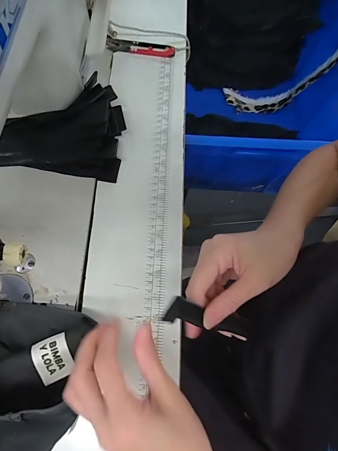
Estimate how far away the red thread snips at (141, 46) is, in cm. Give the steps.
Opposite edges: (106, 43), (175, 55)
Actual size ~ 10.7 cm
Size in pixels = sqrt((175 - 106)**2 + (55 - 43)**2) = 70 px
Focal length ~ 280 px
Depth = focal length * actual size / size in pixels = 280 * 10.7 / 70 = 42.8 cm
